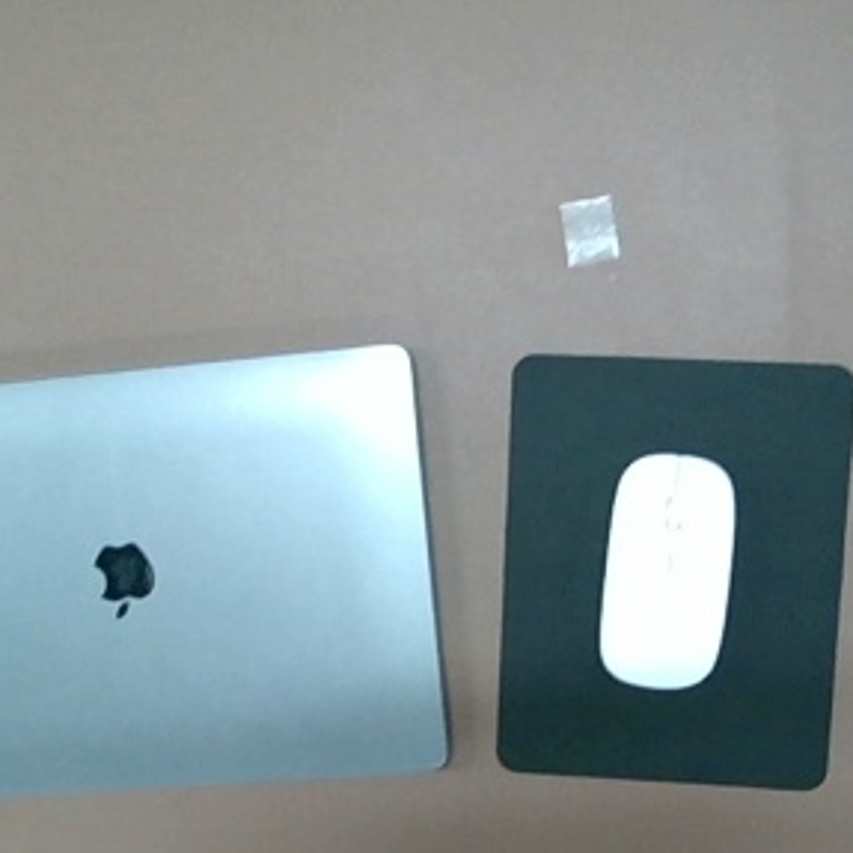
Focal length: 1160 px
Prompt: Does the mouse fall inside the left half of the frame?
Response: no

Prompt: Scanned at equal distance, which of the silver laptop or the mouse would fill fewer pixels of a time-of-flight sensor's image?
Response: the mouse

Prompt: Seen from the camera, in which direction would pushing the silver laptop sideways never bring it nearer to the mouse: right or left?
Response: left

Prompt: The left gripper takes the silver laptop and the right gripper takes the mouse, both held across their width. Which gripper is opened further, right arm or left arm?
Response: left arm

